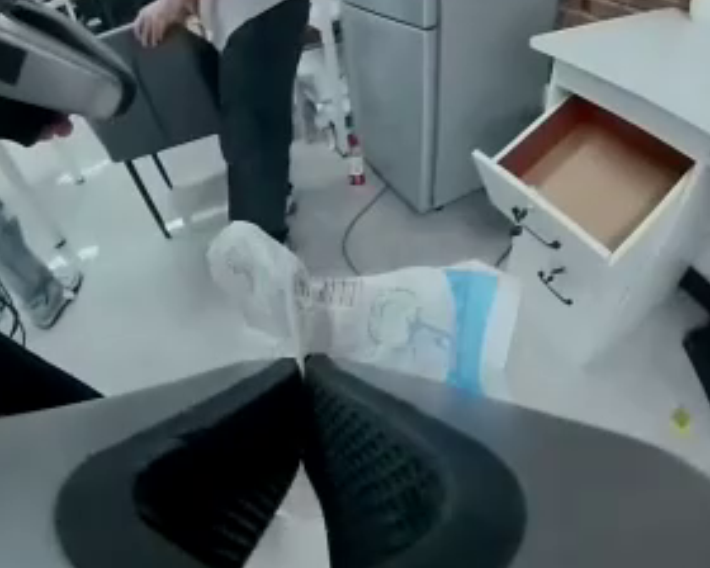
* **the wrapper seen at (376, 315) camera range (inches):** 5.2
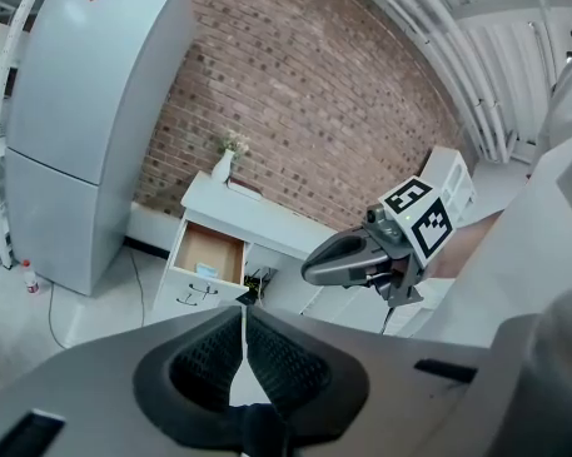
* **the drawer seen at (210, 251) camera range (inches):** 37.4
